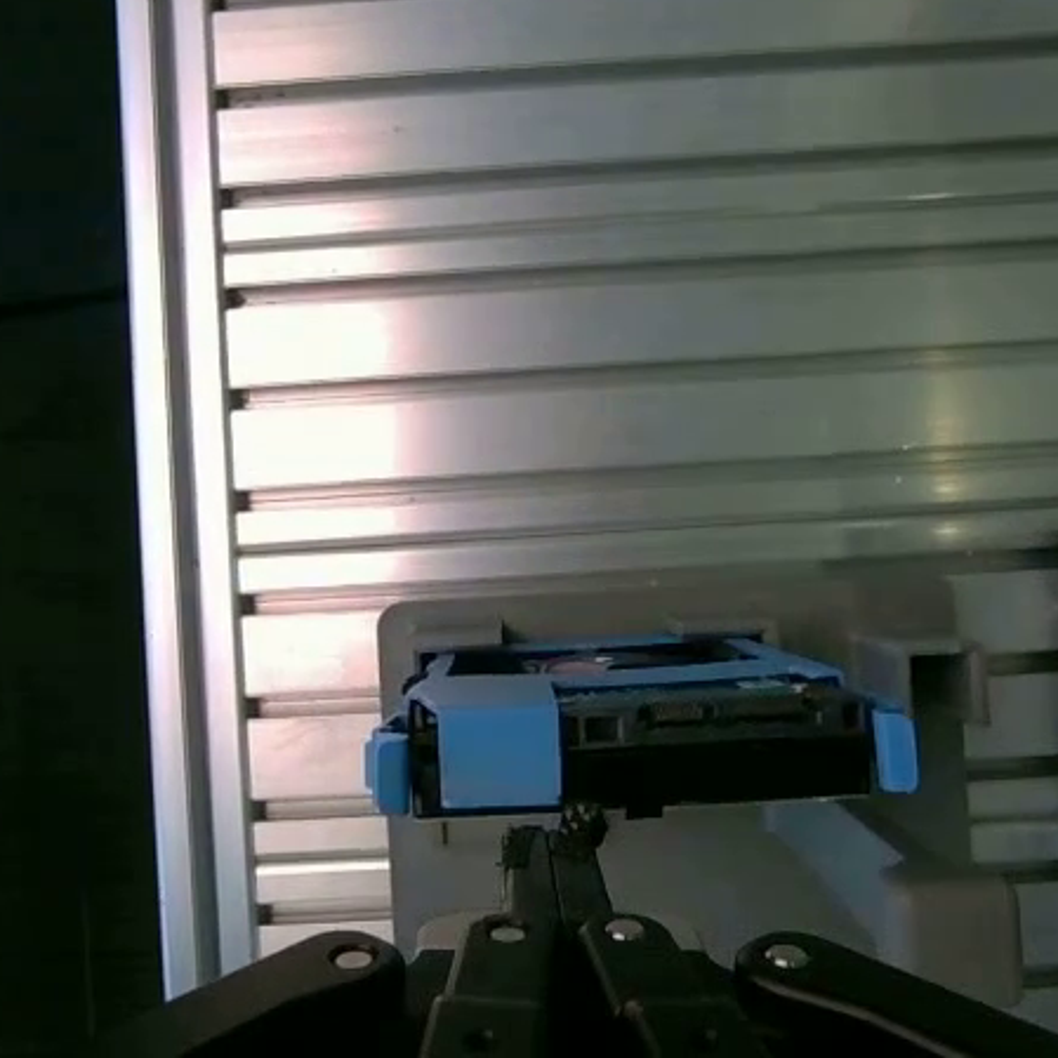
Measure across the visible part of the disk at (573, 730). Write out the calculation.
True span ≈ 11.4 cm
Edges: (366, 742), (908, 712)
Span in the image = √((908 - 366)² + (742 - 712)²) = 543 px
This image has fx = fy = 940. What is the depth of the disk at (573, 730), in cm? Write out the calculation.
Distance = focal length · true span / span in the image = 940 · 11.4 / 543 = 19.7 cm
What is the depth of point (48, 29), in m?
1.195
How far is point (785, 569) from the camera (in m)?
0.357
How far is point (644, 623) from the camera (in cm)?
35.4
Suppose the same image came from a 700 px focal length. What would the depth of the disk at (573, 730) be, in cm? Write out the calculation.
Distance = focal length · true span / span in the image = 700 · 11.4 / 543 = 14.7 cm
